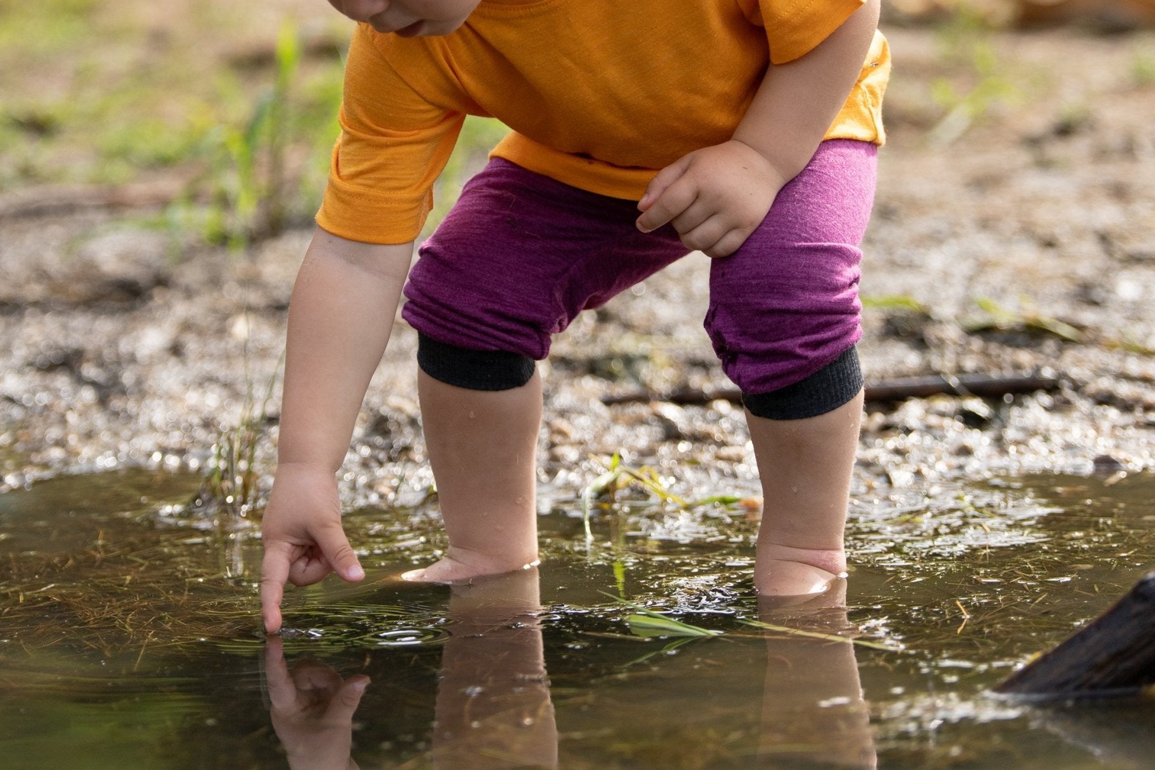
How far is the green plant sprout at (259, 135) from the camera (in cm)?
318.1
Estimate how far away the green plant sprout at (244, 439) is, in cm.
264.8
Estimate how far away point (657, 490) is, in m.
2.622
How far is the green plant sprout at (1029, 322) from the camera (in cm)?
287.8
